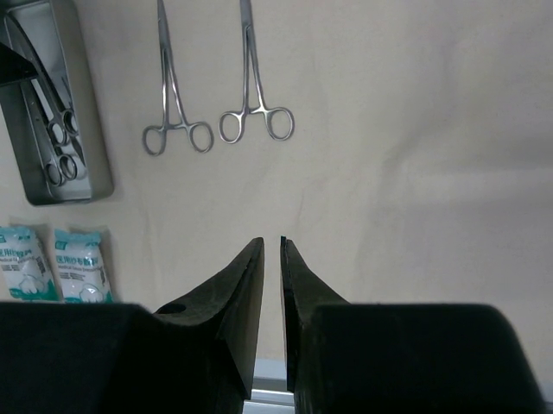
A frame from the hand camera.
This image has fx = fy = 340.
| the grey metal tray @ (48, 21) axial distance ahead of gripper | 266 mm |
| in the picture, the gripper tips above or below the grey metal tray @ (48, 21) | Below |
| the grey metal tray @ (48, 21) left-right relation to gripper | Left |
